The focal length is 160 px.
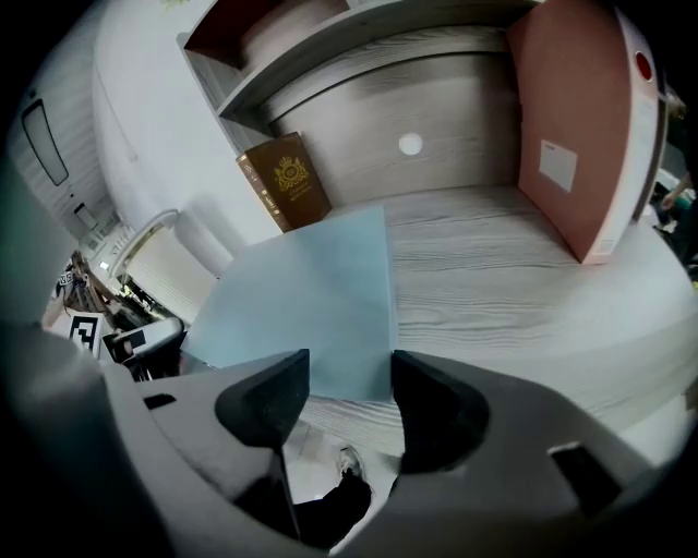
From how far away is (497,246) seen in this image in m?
0.178

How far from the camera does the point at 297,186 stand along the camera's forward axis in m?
0.337

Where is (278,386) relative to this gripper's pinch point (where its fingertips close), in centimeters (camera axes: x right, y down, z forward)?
(-2.7, -0.2, -4.5)

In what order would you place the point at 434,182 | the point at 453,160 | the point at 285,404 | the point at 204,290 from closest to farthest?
the point at 285,404 → the point at 453,160 → the point at 434,182 → the point at 204,290

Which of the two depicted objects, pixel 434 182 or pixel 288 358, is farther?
pixel 434 182

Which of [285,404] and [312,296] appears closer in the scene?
[285,404]

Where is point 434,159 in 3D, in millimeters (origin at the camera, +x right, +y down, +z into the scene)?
(176, -246, 293)

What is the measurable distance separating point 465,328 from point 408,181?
1.137 ft

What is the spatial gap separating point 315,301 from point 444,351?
12.2 centimetres

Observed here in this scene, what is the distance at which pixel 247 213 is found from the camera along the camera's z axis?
58.6 centimetres

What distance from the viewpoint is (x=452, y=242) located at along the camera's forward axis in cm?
21.3

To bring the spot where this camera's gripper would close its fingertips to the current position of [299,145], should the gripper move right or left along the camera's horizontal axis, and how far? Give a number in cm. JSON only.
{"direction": "left", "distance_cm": 11.9}

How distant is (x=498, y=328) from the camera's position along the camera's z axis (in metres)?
0.119

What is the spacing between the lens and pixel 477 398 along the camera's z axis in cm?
3.8

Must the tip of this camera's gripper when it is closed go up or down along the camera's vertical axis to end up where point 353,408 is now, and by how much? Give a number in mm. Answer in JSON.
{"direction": "down", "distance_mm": 66}

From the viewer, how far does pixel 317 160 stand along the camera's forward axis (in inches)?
14.14

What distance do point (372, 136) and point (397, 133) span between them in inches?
2.12

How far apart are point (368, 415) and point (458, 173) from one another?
1.469 ft

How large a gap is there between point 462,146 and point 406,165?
5.12 inches

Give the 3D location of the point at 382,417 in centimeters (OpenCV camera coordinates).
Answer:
(2.4, 11.9, 10.9)

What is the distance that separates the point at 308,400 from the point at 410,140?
461 mm

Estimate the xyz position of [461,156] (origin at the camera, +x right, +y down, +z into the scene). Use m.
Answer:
(0.230, -0.248, 0.266)

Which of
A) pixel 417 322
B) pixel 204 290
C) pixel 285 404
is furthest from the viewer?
pixel 204 290

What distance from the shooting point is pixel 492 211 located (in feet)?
0.738

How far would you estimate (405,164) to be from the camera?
1.054 feet

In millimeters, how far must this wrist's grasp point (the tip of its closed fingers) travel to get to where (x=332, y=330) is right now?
17

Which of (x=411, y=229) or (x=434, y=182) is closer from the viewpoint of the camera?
(x=411, y=229)
